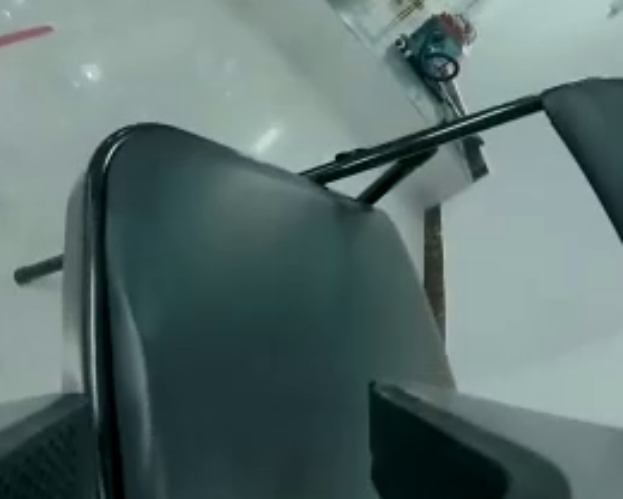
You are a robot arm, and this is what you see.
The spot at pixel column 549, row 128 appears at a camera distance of 1.6 m.
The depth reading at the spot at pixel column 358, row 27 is 1.6 m.
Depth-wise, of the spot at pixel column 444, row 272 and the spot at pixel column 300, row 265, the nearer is the spot at pixel column 300, row 265.
